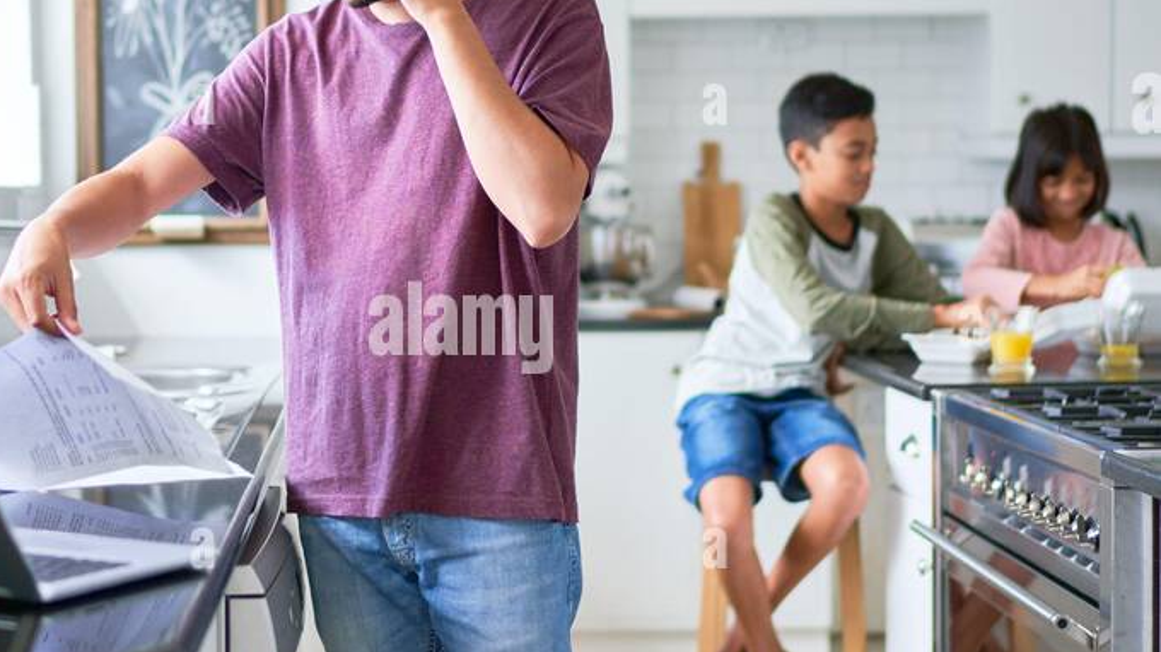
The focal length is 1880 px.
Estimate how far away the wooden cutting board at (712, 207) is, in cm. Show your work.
Edges: (713, 141), (713, 292)
Physical span ≈ 39.5 cm
Span in pixels = 292 − 141 = 151 px
Depth = focal length × physical span / span in pixels = 1880 × 39.5 / 151 = 491.8 cm
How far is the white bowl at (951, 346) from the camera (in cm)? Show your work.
Edges: (907, 348), (989, 349)
Physical span ≈ 13.1 cm
Span in pixels = √((989 − 907)² + (349 − 348)²) = 82 px
Depth = focal length × physical span / span in pixels = 1880 × 13.1 / 82 = 300.3 cm
